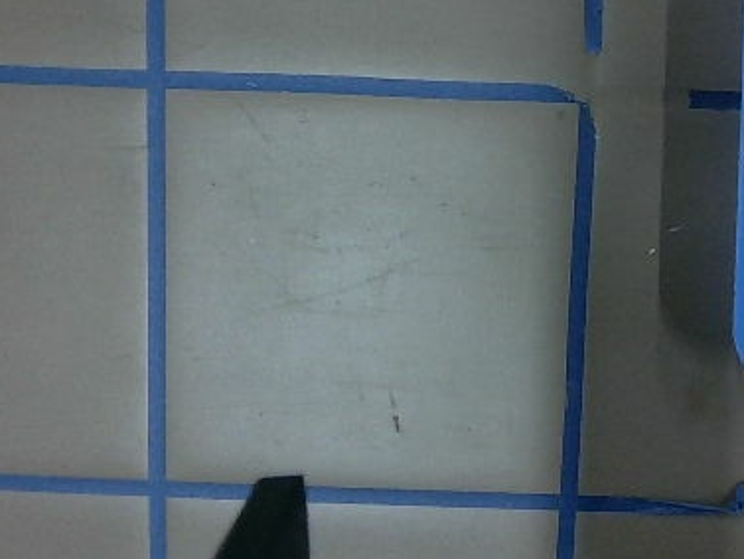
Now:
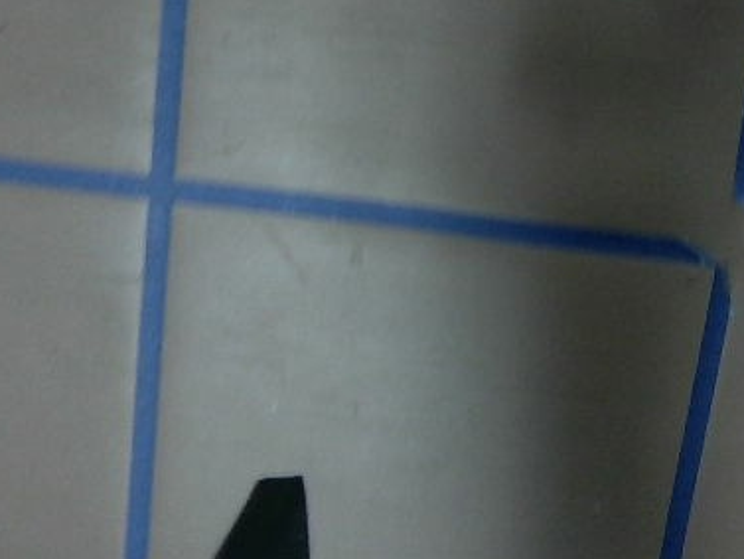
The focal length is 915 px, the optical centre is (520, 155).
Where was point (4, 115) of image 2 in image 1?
[41, 34]
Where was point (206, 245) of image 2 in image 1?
[192, 120]
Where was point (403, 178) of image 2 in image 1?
[334, 56]
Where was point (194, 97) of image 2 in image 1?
[176, 8]
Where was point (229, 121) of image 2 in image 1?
[203, 24]
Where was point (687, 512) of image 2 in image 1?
[584, 307]
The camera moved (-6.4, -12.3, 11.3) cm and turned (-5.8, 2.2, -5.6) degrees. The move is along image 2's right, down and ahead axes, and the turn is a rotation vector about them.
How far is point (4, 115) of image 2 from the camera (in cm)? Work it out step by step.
Match in image 1: (41, 34)
Lens distortion: small
Corrected for the turn = (41, 34) rotated by (5.8, -2.2, 5.6) degrees = (4, -116)
Disparity in y = -116 - 115 = -231 px
Pixels from centre = -116 - 155 = -271 px
Depth = (focal length * move down - pixels from centre * move ahead) / disparity = (915 * (-12.3) - (-271) * 11.3) / (-231) = (-11254.5 - (-3062.3)) / (-231) = -8192.2 / (-231) = 35.5 cm
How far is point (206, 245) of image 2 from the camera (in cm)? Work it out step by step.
Match in image 1: (192, 120)
Lens distortion: small
Corrected for the turn = (192, 120) rotated by (5.8, -2.2, 5.6) degrees = (158, -9)
Disparity in y = -9 - 245 = -254 px
Pixels from centre = -9 - 155 = -164 px
Depth = (focal length * move down - pixels from centre * move ahead) / disparity = (915 * (-12.3) - (-164) * 11.3) / (-254) = (-11254.5 - (-1853.2)) / (-254) = -9401.3 / (-254) = 37.0 cm
